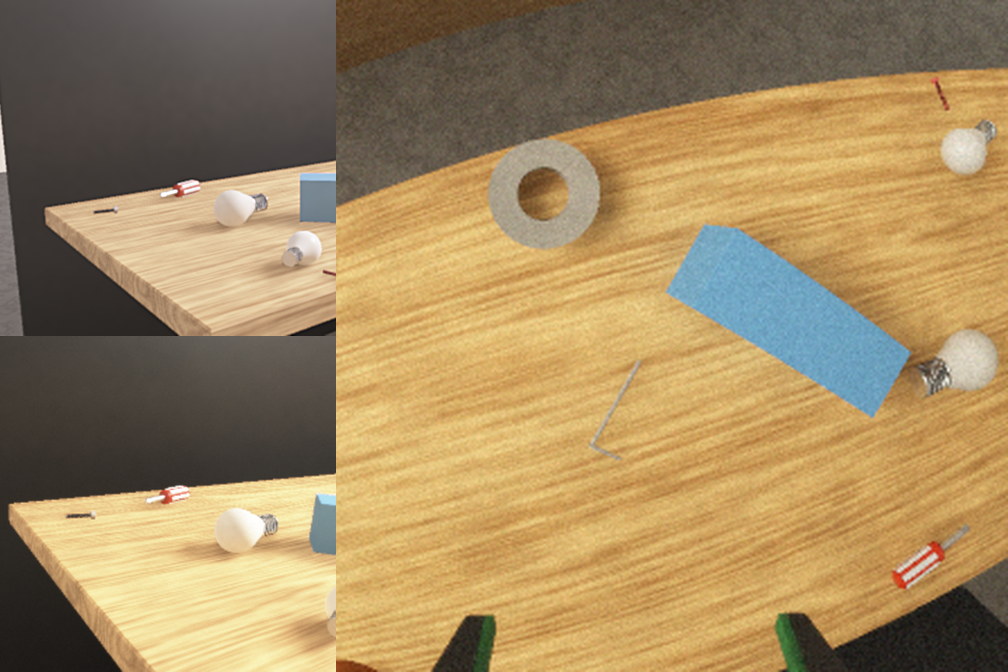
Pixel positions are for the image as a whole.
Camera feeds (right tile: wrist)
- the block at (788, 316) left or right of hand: right
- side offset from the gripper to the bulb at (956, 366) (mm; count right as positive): 261
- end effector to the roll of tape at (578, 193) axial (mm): 251
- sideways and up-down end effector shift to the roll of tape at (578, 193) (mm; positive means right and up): [-22, 77]
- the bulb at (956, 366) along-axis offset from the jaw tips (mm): 265
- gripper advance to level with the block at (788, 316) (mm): 223
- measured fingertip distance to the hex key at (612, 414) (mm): 268
